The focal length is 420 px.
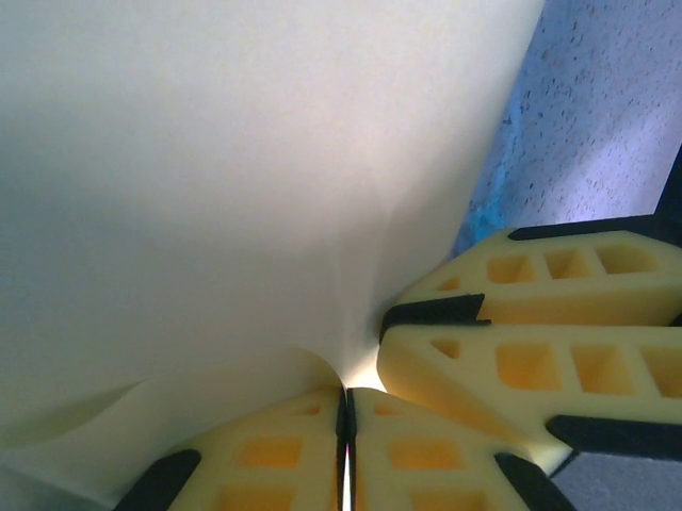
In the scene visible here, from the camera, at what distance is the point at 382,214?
83mm

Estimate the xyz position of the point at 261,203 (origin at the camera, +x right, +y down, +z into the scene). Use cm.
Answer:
(-1.2, -0.7, 6.1)

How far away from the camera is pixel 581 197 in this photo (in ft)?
0.624

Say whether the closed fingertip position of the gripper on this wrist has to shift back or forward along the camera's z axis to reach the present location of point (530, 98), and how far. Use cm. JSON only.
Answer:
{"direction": "forward", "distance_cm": 2.2}

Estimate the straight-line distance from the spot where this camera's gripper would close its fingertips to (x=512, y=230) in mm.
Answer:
60

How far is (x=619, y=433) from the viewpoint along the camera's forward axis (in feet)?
0.197

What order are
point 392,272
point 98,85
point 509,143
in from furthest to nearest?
point 509,143 > point 392,272 > point 98,85

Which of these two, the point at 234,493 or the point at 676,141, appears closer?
the point at 234,493

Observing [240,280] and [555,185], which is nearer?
[240,280]

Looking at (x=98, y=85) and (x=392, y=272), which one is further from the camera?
(x=392, y=272)

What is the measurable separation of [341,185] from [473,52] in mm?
44

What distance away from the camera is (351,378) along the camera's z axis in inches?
3.79

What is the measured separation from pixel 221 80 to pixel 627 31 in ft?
0.574

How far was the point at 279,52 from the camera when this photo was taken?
0.178 feet

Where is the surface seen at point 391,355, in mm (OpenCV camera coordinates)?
(11, 21, 88)

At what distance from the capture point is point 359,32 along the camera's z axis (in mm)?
63

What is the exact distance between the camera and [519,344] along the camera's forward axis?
3.05 inches

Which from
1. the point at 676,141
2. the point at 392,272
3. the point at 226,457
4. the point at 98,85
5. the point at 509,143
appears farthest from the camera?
the point at 676,141

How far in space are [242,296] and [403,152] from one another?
4.1 cm

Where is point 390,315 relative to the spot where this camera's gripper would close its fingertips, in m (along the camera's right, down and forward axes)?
(0.010, -0.020, 0.002)

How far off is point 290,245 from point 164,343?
2.4cm

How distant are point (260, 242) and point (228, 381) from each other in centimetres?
2.4

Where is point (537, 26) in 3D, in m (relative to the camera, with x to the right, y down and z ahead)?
(0.049, -0.057, 0.103)

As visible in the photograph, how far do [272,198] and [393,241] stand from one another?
0.115 ft

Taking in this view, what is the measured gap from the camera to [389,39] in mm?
68

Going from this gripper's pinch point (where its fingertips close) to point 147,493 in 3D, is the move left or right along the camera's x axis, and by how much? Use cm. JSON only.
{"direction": "left", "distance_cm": 2.7}

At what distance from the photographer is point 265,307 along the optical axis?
0.068 meters
